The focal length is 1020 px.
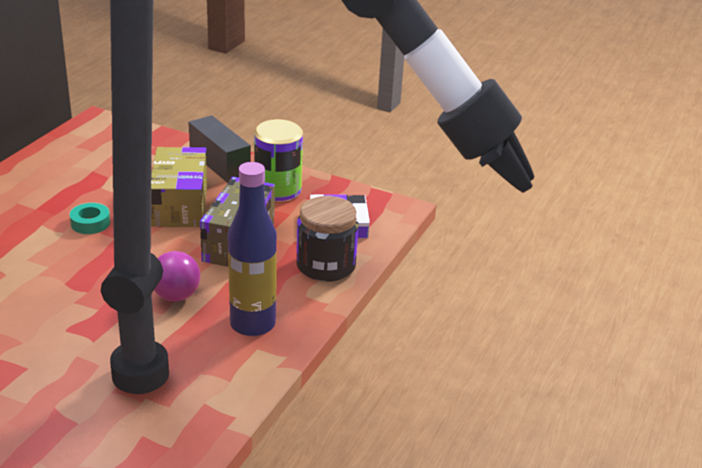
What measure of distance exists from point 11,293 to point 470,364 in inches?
45.23

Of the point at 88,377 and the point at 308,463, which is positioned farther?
the point at 308,463

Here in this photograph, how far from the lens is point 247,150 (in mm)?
1613

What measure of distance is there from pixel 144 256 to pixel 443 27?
2.900 meters

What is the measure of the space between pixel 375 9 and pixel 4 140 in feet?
3.356

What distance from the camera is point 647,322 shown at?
2.386 metres

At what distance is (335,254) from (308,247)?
37mm

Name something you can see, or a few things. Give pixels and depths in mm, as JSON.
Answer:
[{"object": "bottle", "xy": [252, 257], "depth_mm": 1239}]

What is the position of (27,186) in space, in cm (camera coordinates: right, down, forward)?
(-50.4, -7.5, 158.4)

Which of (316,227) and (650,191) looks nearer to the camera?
(316,227)

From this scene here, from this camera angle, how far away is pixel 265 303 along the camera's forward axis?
128.5 centimetres

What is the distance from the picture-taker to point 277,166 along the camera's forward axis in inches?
60.56

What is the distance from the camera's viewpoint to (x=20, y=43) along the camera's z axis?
5.557 ft

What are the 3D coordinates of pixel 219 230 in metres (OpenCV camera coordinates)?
(-0.181, -0.005, 1.399)

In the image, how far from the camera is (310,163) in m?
2.935

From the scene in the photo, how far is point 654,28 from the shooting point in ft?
12.907

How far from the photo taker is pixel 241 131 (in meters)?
3.078

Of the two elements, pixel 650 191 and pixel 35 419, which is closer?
pixel 35 419
